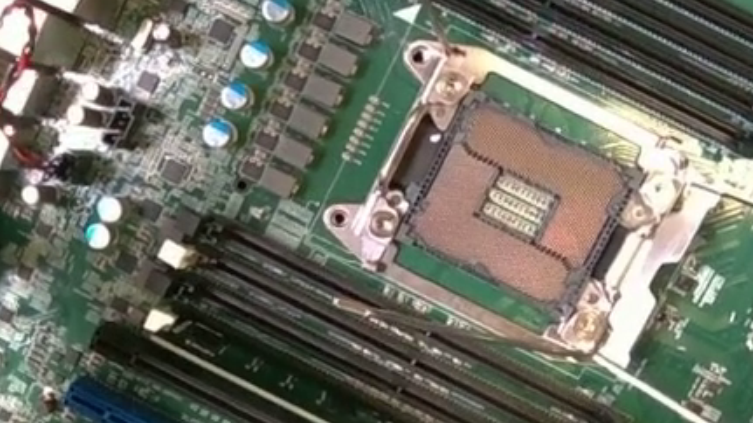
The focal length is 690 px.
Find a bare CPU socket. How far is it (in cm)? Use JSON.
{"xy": [518, 201], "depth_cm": 21.3}
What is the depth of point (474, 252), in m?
0.214
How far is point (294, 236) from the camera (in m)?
0.219
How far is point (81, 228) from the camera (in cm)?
22.3
